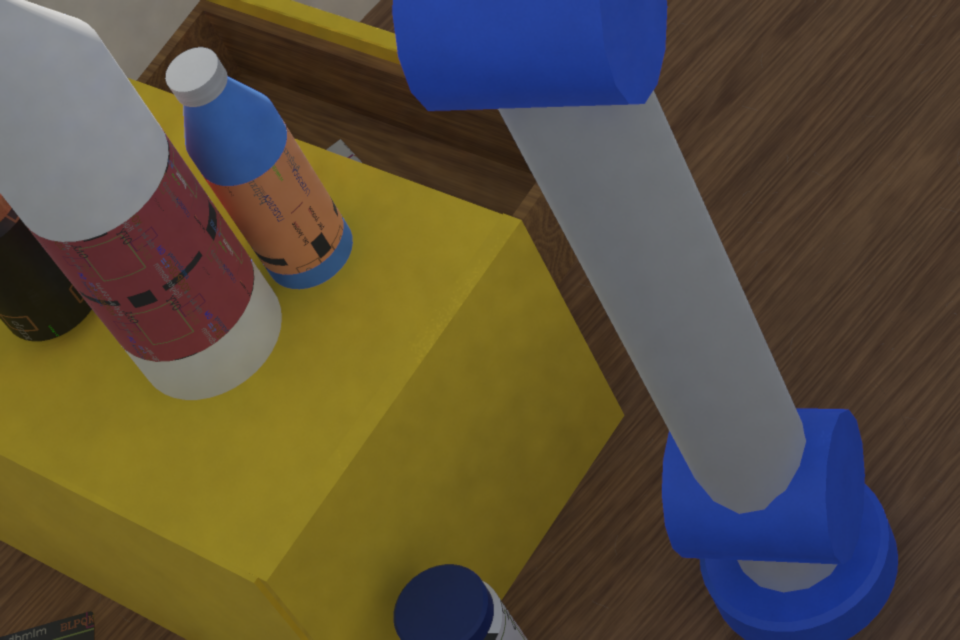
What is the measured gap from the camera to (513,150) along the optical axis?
1.531 metres

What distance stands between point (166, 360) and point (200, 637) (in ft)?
0.796

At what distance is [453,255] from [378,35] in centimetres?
20.6

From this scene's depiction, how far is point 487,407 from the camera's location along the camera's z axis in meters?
1.432

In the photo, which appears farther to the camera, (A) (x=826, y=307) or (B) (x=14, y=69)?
(A) (x=826, y=307)

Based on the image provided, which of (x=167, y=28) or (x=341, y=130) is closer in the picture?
(x=341, y=130)

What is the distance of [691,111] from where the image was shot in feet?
5.523

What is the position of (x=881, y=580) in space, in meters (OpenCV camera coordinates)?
(0.228, 0.148, 1.406)

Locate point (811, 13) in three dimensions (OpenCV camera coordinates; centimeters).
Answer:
(22.8, -21.0, 169.8)

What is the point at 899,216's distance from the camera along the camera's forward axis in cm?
157.7

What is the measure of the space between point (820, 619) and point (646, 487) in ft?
0.557

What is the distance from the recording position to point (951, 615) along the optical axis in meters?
1.407

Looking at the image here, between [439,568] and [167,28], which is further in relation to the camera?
[167,28]

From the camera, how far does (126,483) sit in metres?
1.385

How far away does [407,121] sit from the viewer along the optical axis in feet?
5.210

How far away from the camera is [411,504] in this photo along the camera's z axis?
1.401 m

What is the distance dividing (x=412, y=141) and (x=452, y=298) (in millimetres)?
236
